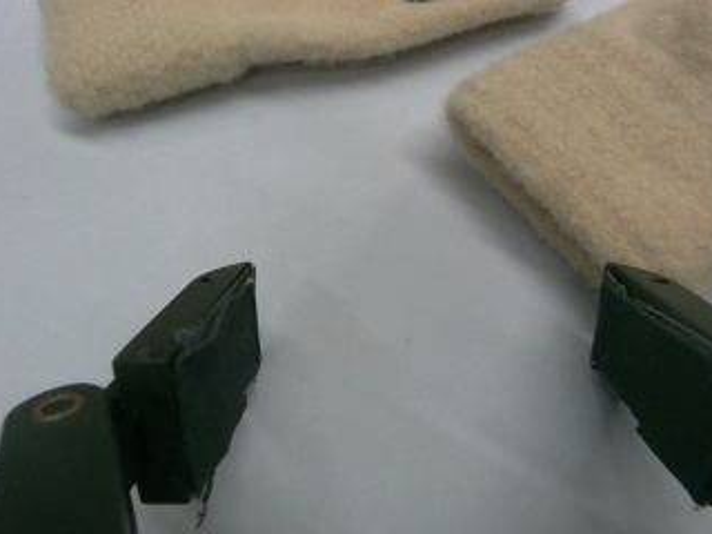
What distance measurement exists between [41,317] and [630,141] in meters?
0.15

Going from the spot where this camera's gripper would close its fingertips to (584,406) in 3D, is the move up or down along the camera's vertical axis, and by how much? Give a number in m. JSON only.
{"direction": "down", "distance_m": 0.025}

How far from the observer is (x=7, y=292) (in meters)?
0.12

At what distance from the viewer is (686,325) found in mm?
67

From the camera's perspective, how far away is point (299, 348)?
11.3cm

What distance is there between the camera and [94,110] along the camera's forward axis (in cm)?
14.0

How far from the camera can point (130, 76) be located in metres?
0.14

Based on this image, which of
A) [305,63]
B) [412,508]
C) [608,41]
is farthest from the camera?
[305,63]

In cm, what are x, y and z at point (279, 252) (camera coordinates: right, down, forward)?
(-1.9, -0.4, 12.5)

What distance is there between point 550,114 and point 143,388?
10.4 cm

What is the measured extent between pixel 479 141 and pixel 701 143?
52 mm

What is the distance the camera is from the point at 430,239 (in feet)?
0.41

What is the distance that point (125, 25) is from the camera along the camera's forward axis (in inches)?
5.49

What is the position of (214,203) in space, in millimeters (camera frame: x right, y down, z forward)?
(-38, -17, 133)

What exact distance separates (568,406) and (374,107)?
99 mm

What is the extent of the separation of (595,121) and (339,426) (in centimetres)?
9.3

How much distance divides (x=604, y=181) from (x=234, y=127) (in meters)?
0.10

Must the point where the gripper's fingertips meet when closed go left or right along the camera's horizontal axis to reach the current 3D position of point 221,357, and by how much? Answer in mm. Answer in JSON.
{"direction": "left", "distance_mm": 36}

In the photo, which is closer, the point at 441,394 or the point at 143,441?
the point at 143,441

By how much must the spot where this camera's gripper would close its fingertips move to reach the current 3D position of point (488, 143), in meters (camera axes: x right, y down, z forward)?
(0.016, -0.036, 0.003)

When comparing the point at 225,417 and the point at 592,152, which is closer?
the point at 225,417

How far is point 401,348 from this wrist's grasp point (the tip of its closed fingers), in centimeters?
1.4

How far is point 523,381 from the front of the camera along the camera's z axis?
0.354 ft

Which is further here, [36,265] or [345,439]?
[36,265]

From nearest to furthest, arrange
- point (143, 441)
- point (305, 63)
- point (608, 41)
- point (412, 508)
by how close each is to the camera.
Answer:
point (143, 441)
point (412, 508)
point (608, 41)
point (305, 63)

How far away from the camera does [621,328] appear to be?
0.08 m

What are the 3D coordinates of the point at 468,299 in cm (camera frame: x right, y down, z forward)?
(2.8, 0.8, 11.7)
